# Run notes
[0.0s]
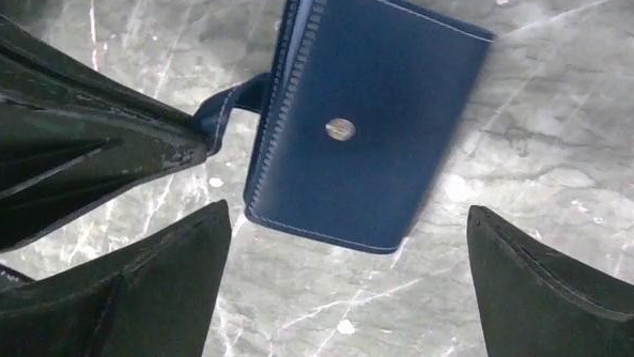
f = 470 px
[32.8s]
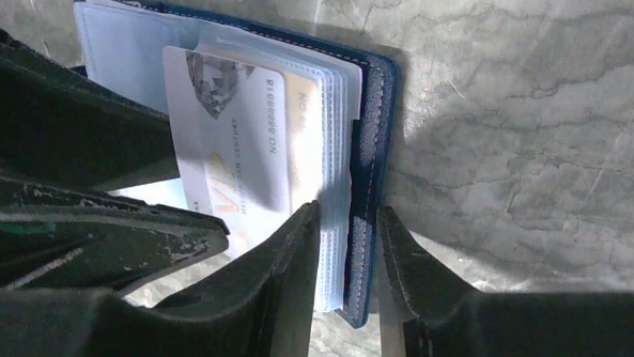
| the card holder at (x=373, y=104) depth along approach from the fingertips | 0.7 inches |
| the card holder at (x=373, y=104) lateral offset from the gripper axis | 0.3 inches right |
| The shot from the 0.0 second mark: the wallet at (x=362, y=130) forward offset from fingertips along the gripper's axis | 1.6 inches |
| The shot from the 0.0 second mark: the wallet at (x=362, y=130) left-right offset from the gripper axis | 0.2 inches right |
